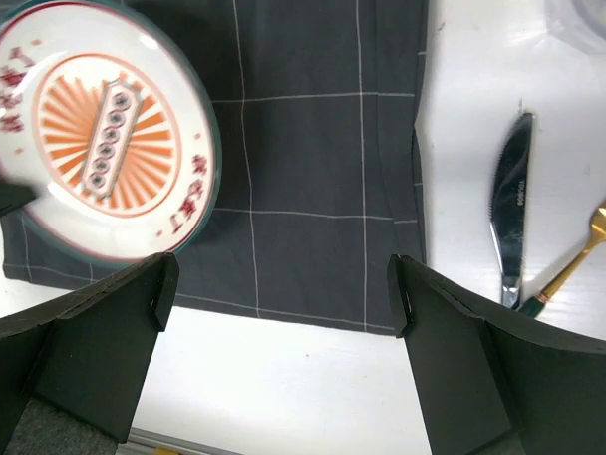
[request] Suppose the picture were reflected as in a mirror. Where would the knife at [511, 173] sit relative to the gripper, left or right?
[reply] left
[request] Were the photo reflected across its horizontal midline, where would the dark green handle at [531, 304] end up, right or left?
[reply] right
